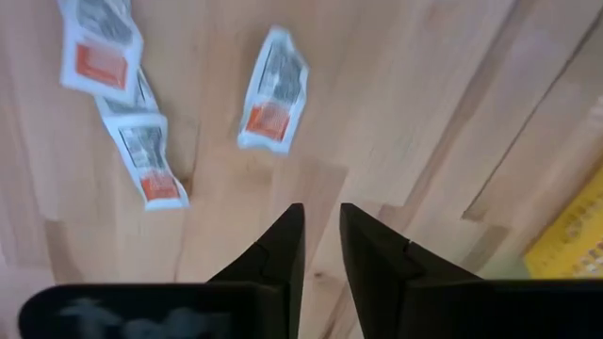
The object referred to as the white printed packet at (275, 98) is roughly 6 centimeters long.
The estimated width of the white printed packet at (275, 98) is 3 centimeters.
